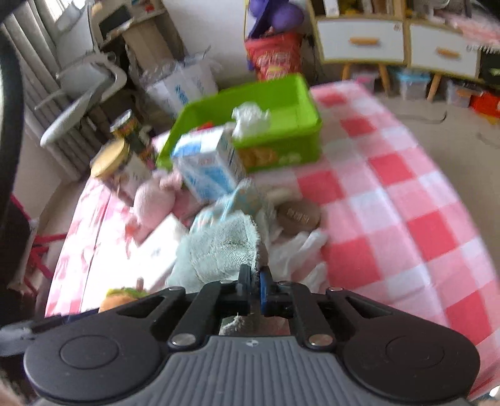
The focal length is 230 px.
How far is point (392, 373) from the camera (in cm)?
3.7
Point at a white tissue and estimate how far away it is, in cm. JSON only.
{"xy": [252, 117], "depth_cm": 29.6}
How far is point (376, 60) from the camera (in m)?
0.708
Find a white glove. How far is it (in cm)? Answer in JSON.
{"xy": [300, 253], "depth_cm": 23.3}
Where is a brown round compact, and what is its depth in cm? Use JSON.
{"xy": [298, 215], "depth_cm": 26.8}
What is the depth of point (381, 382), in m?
0.036
